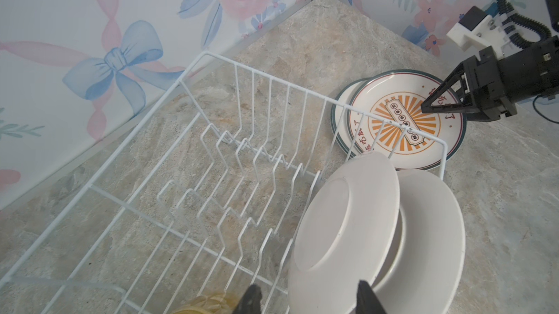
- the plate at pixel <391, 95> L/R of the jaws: Right.
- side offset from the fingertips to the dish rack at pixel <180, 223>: 172 mm to the left.
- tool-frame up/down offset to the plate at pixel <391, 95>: 3 mm up.
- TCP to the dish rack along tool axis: 197 mm.
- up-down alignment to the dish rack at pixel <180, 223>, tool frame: 129 mm down.
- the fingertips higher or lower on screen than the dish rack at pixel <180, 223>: Lower.
